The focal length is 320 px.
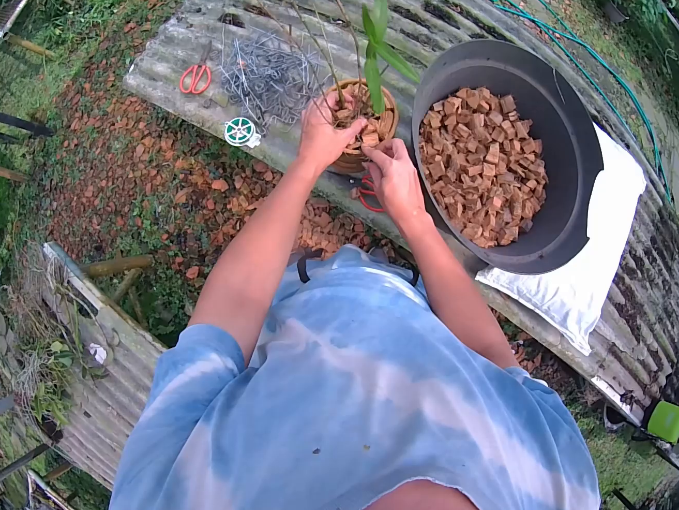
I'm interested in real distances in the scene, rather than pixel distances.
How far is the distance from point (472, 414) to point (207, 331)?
25.4 centimetres

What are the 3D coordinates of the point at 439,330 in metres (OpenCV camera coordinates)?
(0.116, 0.086, 0.349)

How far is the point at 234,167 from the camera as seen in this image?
4.545ft

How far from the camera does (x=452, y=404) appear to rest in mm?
219

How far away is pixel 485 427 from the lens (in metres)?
0.200

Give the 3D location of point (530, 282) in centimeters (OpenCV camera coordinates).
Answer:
(50.3, 7.2, 72.8)

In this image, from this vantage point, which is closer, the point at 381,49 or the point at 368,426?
the point at 368,426

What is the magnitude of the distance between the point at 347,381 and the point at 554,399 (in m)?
0.227

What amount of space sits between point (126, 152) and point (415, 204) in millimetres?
1534

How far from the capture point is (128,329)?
2.711 feet

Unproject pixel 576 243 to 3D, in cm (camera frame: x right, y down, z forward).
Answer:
(50.5, -2.3, 53.6)

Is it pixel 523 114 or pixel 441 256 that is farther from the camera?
pixel 523 114

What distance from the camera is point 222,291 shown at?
0.339m

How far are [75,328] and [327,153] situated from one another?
968 mm

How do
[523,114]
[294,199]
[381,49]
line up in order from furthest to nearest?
[523,114]
[294,199]
[381,49]

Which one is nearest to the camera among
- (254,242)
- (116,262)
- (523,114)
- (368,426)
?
(368,426)

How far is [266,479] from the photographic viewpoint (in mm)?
158

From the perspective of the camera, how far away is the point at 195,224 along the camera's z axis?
1381mm

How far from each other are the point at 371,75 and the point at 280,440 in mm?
333

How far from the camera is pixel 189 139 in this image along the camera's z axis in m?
1.338

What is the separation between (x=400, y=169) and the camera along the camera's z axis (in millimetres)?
478

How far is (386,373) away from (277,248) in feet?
0.739

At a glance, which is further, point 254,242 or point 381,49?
point 254,242
